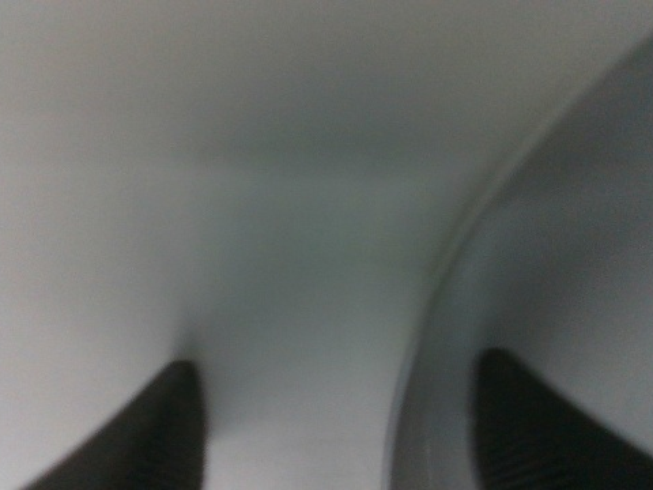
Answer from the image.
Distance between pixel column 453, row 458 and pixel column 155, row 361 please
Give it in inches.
approx. 2.6 in
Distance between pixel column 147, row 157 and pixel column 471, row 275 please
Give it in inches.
approx. 2.5 in
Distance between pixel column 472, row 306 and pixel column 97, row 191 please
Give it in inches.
approx. 2.9 in
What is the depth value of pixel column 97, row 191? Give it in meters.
approx. 0.109 m
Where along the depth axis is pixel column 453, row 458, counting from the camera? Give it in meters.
approx. 0.131 m
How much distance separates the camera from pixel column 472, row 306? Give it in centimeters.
approx. 12.2 cm
